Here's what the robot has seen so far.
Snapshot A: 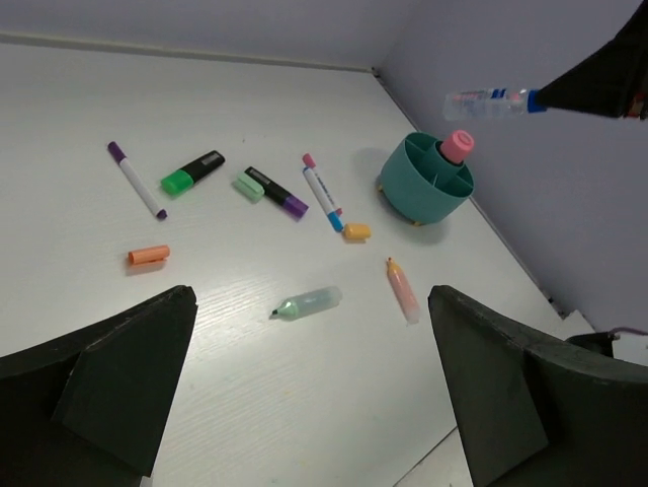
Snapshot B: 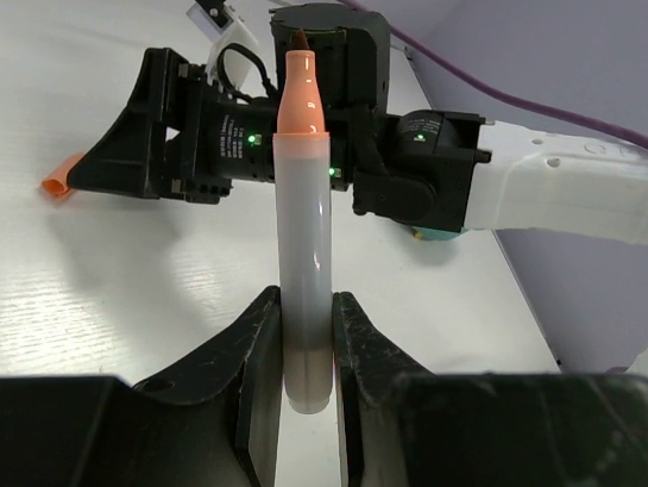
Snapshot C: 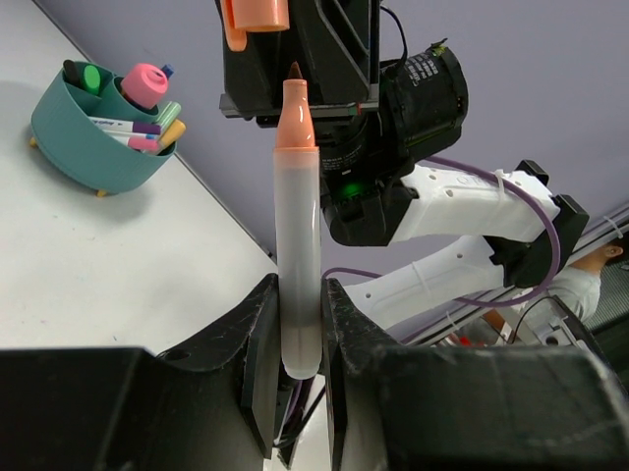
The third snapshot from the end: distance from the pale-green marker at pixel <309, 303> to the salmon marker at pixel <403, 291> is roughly 16.1 centimetres
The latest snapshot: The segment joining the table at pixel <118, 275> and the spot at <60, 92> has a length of 20.6 centimetres.
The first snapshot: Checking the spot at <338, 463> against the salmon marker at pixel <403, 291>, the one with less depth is the spot at <338, 463>.
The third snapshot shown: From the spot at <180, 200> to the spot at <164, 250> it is 13.0 centimetres.
